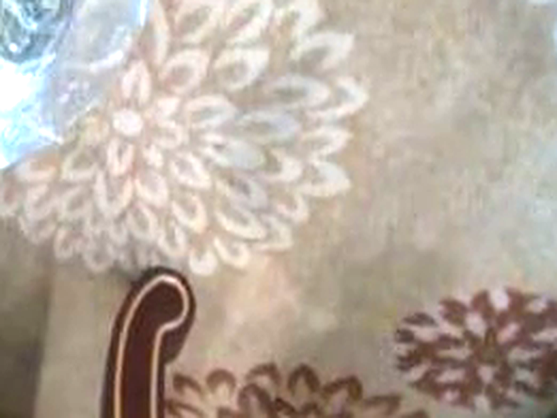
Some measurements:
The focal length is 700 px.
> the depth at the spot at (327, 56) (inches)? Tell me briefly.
It's roughly 24.5 inches from the lens.
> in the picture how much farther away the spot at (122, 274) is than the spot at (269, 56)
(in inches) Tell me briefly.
Roughly 8.6 inches.
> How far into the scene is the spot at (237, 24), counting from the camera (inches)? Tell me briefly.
The camera is 23.6 inches from the spot at (237, 24).
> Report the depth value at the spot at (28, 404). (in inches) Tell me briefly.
Looks like 42.3 inches.
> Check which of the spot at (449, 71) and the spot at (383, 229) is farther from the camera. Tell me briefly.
The spot at (383, 229) lies farther out.
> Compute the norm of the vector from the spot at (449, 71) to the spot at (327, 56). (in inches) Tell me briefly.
It comes to 4.0 inches.
